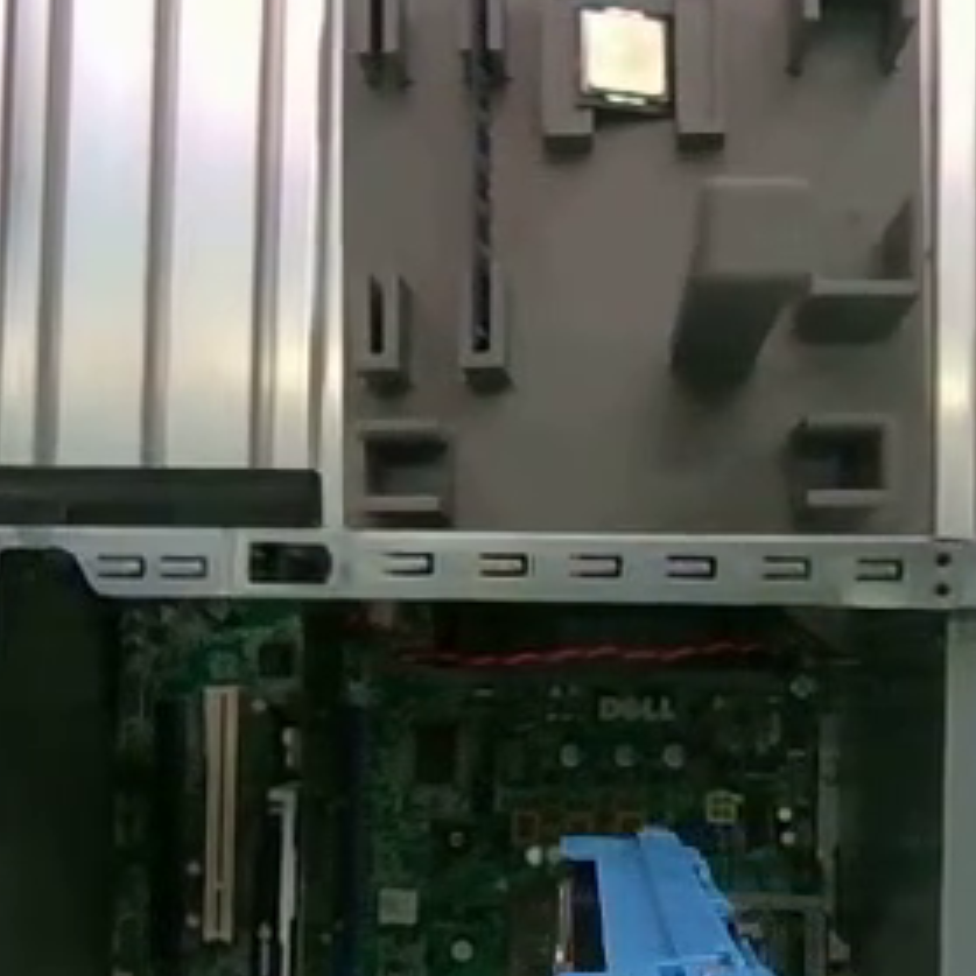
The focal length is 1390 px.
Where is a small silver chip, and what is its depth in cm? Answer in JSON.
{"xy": [624, 40], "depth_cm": 48.9}
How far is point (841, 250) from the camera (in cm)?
49.3
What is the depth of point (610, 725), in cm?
47.8
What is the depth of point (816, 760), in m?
0.477
